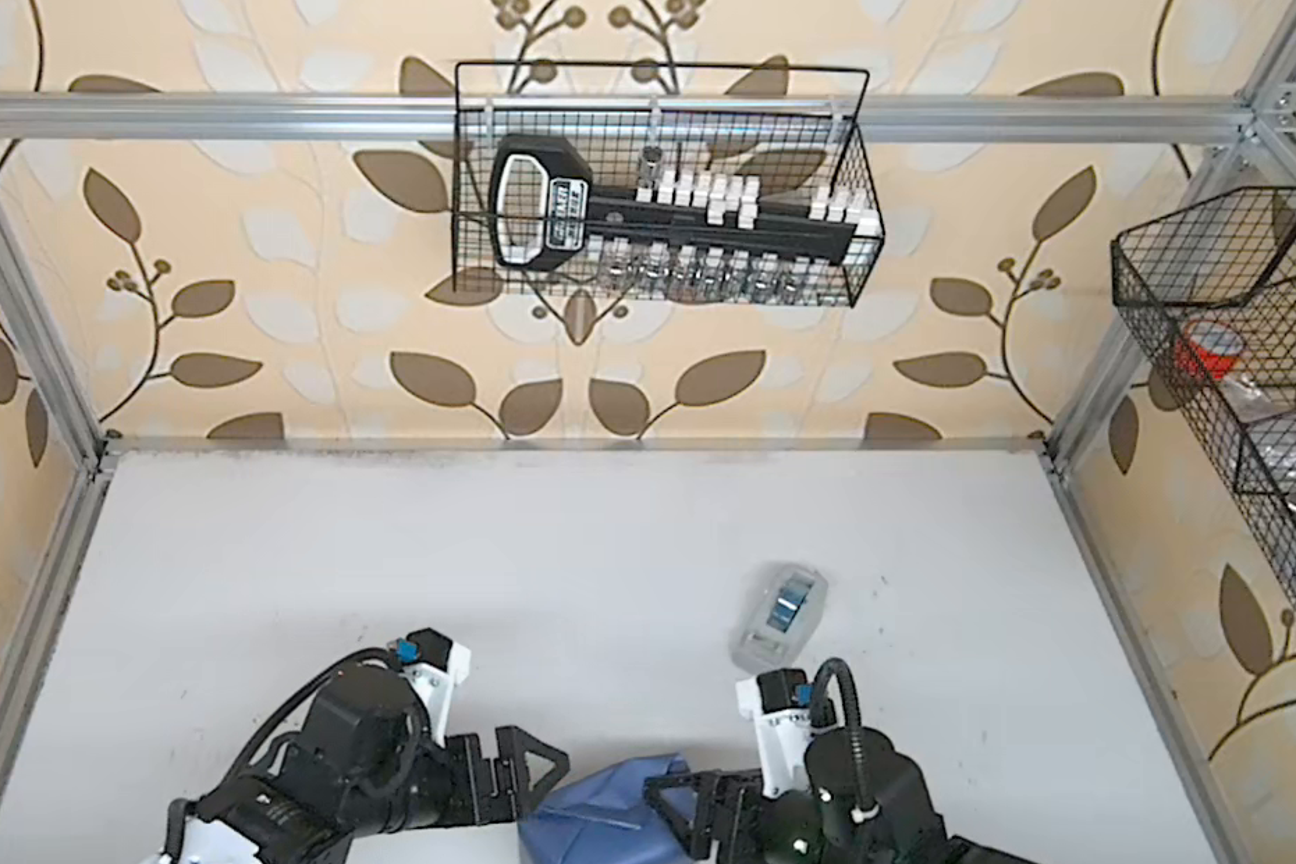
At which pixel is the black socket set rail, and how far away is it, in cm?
(673, 226), 85.5 cm
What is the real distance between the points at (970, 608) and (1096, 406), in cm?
31.8
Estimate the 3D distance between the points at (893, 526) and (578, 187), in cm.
59.1
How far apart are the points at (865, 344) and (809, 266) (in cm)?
30.7
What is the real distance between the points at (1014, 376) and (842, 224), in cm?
47.3
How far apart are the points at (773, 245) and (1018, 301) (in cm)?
39.8
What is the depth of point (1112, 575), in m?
1.17
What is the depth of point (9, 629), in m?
1.12
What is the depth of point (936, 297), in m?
1.10
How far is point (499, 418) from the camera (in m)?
1.24
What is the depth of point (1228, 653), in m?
0.99
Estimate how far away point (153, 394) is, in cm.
120.8
